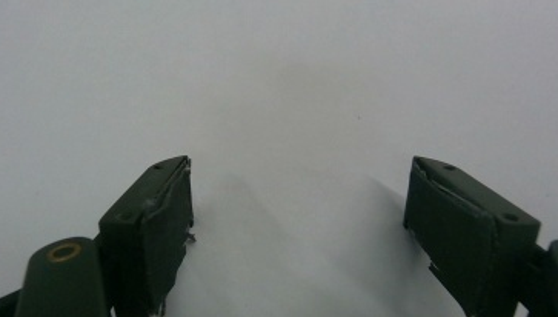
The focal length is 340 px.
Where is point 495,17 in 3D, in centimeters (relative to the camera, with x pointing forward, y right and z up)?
(16.3, 10.5, 6.8)

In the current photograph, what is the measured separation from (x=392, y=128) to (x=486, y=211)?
67mm

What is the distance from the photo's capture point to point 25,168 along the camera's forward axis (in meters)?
0.116

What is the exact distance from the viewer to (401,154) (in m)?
0.124

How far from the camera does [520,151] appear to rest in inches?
4.97

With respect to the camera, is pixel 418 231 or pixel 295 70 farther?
pixel 295 70

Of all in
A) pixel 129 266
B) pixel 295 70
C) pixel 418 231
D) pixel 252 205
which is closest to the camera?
pixel 129 266

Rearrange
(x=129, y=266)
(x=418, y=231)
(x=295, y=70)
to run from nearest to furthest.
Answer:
(x=129, y=266)
(x=418, y=231)
(x=295, y=70)

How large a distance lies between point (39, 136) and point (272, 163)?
0.291 ft

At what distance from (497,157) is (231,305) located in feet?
0.353

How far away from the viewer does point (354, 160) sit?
0.400ft

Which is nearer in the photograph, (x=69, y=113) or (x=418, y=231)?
(x=418, y=231)

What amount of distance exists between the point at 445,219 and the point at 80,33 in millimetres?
164

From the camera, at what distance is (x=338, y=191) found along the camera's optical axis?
0.116 meters

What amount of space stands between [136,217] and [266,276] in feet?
0.169

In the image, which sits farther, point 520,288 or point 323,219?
point 323,219

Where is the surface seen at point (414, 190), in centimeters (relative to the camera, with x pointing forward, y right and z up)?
(8.9, 3.6, -0.8)

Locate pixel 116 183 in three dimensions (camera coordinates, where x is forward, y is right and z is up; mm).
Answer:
(115, -57, -9)

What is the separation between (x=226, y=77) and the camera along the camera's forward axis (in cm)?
13.9

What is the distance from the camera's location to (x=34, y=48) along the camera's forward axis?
14.4 cm

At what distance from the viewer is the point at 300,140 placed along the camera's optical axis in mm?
125

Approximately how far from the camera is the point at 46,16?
0.154 m

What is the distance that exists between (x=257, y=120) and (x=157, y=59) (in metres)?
0.055
